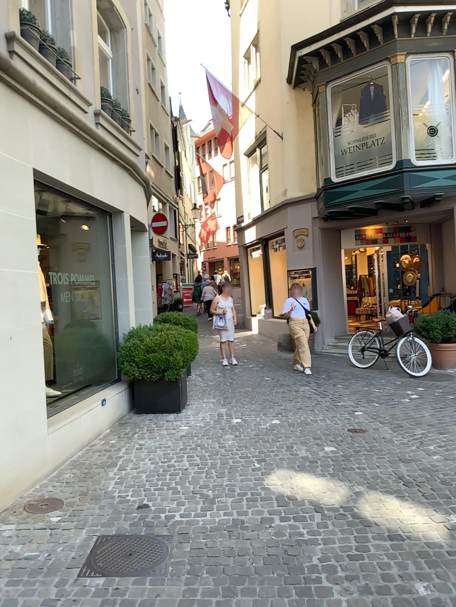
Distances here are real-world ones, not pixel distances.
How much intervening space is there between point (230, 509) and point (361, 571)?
1.11 metres

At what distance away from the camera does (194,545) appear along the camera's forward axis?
3.17 meters

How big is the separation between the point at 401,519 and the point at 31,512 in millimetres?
2625

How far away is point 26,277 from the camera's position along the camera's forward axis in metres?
4.13

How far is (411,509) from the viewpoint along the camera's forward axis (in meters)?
3.56

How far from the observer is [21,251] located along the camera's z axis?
4.12 meters

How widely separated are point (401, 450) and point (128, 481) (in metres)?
2.52

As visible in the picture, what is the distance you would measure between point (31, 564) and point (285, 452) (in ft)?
8.18

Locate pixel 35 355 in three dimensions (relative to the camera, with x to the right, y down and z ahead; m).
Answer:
(-1.61, 0.45, 4.22)

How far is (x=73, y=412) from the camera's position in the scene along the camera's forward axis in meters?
4.92

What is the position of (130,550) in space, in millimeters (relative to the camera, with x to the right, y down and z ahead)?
(-608, 1538, 3133)

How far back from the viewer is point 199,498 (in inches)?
152

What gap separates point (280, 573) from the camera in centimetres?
282

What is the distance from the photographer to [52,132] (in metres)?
4.82

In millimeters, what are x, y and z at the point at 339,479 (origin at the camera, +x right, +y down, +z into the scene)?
(908, 1456, 4156)

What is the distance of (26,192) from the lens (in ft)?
13.9
